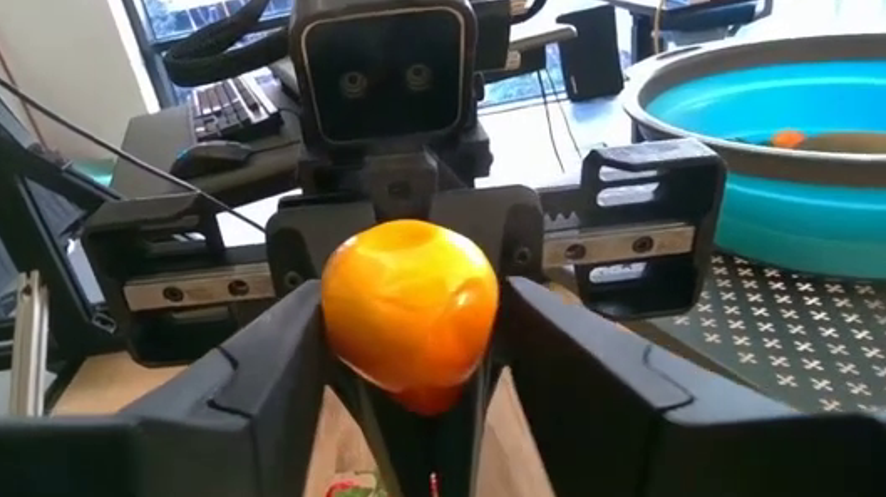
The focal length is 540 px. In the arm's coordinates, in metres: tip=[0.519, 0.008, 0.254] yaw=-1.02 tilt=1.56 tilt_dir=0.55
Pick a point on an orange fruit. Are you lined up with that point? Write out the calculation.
Orange fruit: pixel (407, 278)
Going straight down, the gripper lands at: (424, 294)
Gap right in the picture ≈ -0.001 m
Gap up in the picture ≈ -0.016 m, after correcting for the viewing angle (in raw pixels, the point is above the landing spot)
Picture right, in the arm's axes = (cos(yaw), sin(yaw)) = (cos(-1.02), sin(-1.02)) = (0.523, -0.852)
Picture up, in the arm's axes = (-sin(yaw), cos(yaw)) = (0.852, 0.523)
Move = gap right · picture right + gap up · picture up = -0.001 · (0.523, -0.852) + (-0.016) · (0.852, 0.523) = (-0.014, -0.008) m
Goal = tip + move = (0.519, 0.008) + (-0.014, -0.008) = (0.505, 0.000) m
Distance to move = √((-0.014)² + (-0.008)²) = 0.016 m
Lined up (within 0.02 m)? 0.016 < 0.02, so yes
